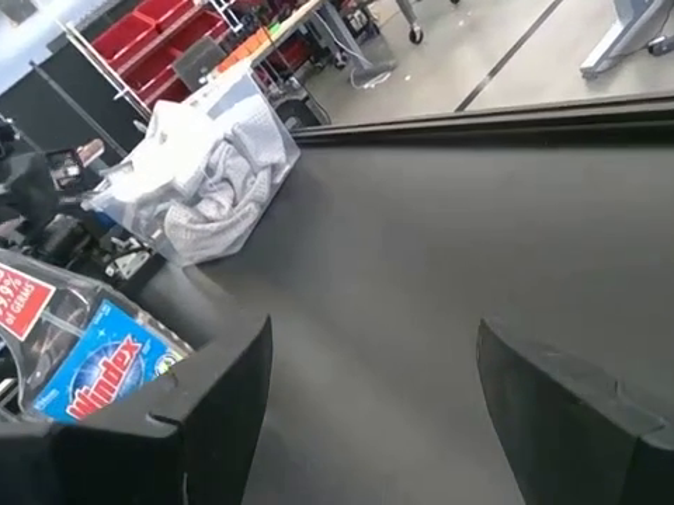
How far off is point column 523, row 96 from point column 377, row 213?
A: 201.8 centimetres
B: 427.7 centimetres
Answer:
A
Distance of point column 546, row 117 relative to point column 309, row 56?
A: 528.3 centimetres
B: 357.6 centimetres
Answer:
A
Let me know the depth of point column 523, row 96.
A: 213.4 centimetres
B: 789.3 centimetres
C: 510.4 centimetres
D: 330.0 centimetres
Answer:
A
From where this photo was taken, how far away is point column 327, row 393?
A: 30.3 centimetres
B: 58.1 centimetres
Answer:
A
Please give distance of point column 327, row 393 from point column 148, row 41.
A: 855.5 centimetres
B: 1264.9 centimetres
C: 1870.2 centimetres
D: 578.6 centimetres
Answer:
D
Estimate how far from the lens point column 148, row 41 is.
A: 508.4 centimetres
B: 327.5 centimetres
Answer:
A
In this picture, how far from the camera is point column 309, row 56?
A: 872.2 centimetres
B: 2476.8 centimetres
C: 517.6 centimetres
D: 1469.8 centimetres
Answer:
C
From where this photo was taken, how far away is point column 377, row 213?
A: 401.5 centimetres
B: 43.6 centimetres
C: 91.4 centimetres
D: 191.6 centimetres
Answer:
B
